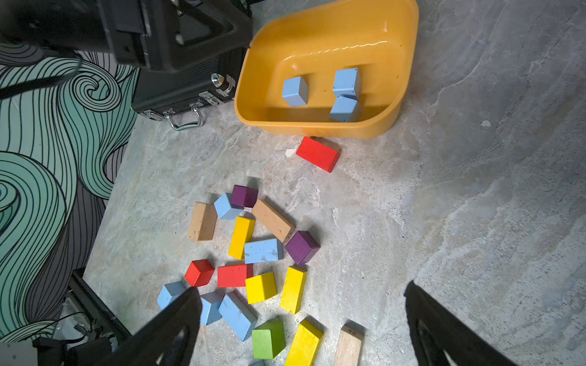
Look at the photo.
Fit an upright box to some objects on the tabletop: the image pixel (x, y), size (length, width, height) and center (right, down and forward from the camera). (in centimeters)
1. purple wooden cube: [302, 247]; [3.2, 3.0, 2.9]; [1.6, 8.0, 27.4] cm
2. yellow wooden block: [262, 287]; [3.1, 3.0, 2.9]; [-4.3, 13.6, 29.1] cm
3. purple wooden cube: [241, 196]; [2.8, 2.8, 2.9]; [-7.7, 2.1, 33.7] cm

